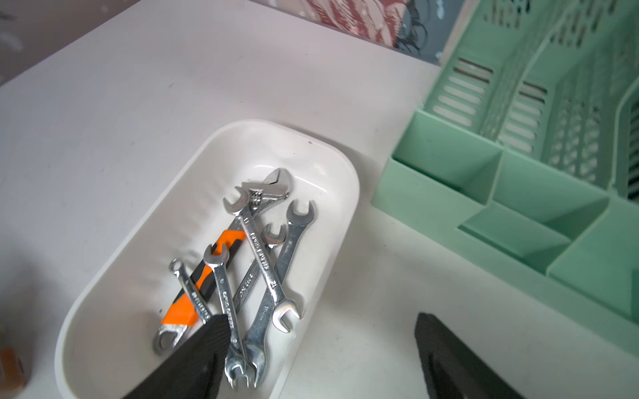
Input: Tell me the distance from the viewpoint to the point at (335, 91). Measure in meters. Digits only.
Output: 0.35
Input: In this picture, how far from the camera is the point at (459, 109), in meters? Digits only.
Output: 0.33
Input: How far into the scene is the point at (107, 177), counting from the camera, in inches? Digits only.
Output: 11
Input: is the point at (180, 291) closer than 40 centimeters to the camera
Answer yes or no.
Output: Yes
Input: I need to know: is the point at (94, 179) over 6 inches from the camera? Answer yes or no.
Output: Yes
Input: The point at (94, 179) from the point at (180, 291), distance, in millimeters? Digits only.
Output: 193
